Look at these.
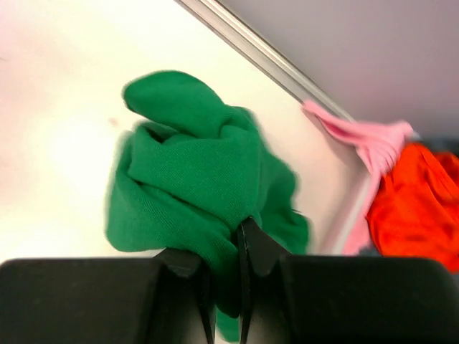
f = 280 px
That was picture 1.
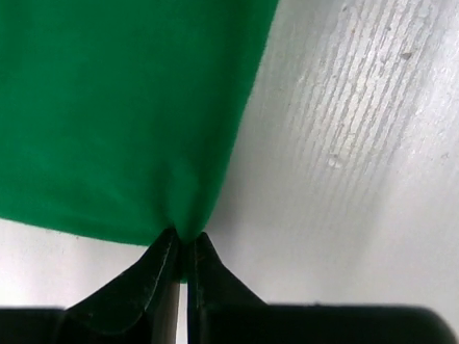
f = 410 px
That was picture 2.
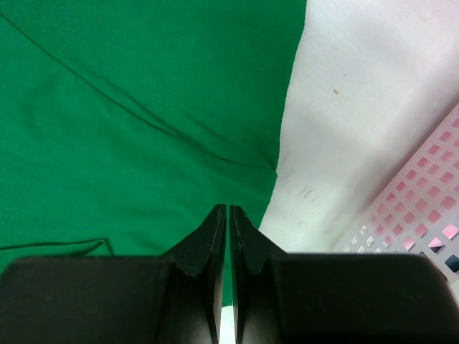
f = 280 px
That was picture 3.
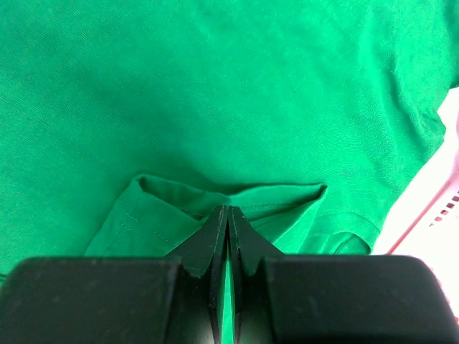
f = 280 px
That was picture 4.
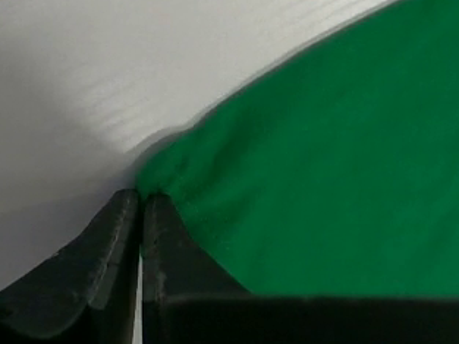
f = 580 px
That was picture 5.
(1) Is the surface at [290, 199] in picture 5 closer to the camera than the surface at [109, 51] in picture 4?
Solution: No.
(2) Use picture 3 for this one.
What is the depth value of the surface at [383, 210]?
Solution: Around 202 mm.
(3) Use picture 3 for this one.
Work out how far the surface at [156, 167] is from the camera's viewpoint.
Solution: Around 186 mm.
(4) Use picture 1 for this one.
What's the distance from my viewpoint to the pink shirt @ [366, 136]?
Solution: Around 480 mm.
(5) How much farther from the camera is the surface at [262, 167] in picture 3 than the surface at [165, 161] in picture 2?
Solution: 62 mm.
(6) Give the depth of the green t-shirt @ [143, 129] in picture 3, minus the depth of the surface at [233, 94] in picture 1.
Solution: -357 mm.
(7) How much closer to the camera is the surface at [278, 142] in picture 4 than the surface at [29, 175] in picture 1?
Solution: 243 mm.
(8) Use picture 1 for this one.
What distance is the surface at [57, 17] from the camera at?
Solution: Around 473 mm.
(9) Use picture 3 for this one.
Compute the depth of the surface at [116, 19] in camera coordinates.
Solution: Around 142 mm.
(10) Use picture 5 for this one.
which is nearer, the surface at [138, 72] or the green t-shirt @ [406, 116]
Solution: The surface at [138, 72].
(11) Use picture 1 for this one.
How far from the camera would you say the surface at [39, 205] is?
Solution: Around 416 mm.
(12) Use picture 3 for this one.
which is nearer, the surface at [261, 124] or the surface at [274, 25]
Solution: The surface at [274, 25].
